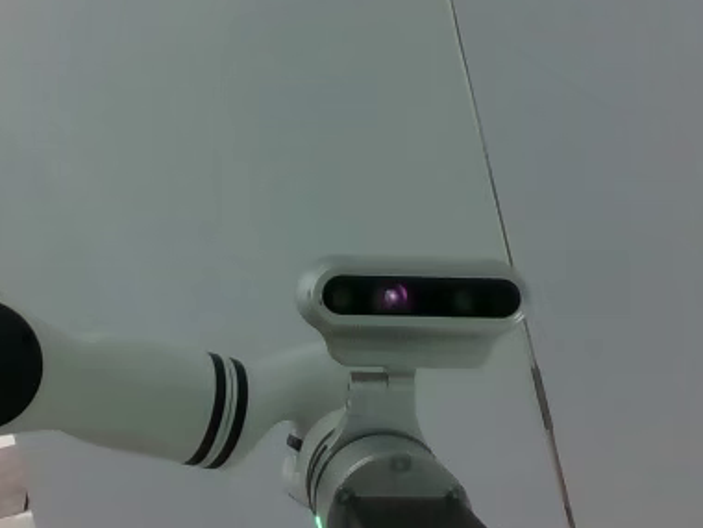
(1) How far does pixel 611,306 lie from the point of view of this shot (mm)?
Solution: The depth is 754 mm.
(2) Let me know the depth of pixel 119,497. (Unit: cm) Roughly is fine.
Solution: It's about 75 cm away.
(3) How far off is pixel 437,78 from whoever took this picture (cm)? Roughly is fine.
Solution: It's 75 cm away.
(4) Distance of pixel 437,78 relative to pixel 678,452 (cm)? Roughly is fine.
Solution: Estimated: 29 cm.
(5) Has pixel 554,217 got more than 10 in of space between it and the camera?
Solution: Yes.
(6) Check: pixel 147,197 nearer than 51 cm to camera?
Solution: No.
